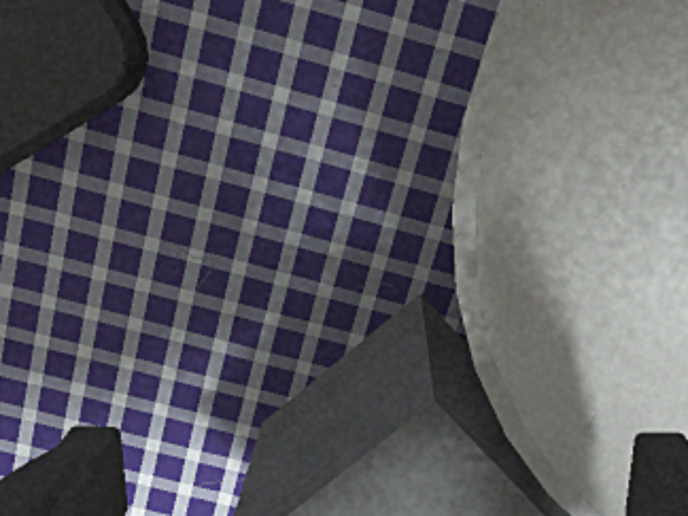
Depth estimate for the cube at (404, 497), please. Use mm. Somewhere near 110 mm.
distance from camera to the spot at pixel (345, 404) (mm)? I'd estimate 129 mm.
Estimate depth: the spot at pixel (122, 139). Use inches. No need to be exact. 5 in from the camera.
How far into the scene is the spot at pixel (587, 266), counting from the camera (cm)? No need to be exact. It's roughly 13 cm from the lens.
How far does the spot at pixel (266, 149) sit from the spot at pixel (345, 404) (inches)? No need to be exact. My estimate is 2 in.
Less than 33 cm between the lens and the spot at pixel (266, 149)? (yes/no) Yes
